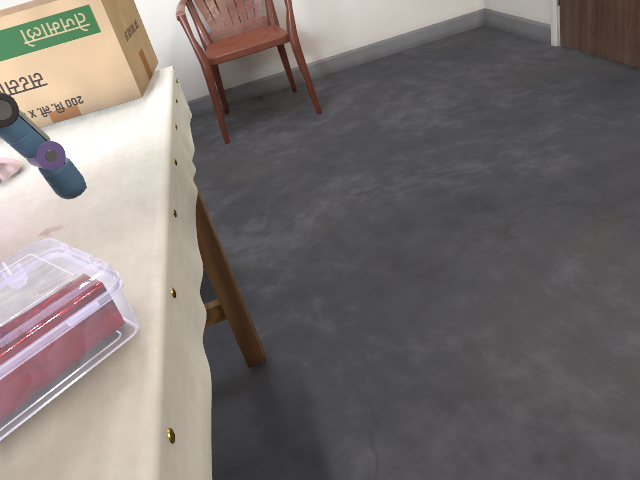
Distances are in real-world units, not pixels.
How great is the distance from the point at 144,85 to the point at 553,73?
7.201ft

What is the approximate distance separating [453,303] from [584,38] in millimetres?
1923

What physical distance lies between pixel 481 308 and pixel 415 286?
0.668ft

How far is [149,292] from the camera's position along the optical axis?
42.2 centimetres

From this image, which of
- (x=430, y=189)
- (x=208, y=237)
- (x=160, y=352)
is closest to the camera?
(x=160, y=352)

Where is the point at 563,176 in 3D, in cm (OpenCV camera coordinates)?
(80.6, -21.0, 182.7)

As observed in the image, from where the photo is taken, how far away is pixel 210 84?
9.034ft

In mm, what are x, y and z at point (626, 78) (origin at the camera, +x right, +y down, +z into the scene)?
(1304, -687, 2350)

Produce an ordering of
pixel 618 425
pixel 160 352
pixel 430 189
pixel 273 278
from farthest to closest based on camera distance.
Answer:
pixel 430 189
pixel 273 278
pixel 618 425
pixel 160 352

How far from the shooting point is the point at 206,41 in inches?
118.40

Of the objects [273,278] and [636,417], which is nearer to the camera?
[636,417]

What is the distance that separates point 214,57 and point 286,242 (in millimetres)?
1269

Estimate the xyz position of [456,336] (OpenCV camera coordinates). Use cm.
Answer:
(33.2, 23.5, 134.4)

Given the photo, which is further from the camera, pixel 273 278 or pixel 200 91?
pixel 200 91

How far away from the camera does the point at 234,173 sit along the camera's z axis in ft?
8.300

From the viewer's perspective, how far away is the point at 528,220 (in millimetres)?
1670

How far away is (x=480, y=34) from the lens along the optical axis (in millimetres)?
3414

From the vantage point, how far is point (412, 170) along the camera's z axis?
212.6 cm

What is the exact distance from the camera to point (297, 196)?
2.180 meters

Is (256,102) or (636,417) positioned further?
(256,102)

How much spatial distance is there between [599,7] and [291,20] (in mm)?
1423

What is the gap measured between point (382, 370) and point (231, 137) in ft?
6.404

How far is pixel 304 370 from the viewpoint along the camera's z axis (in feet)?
4.507
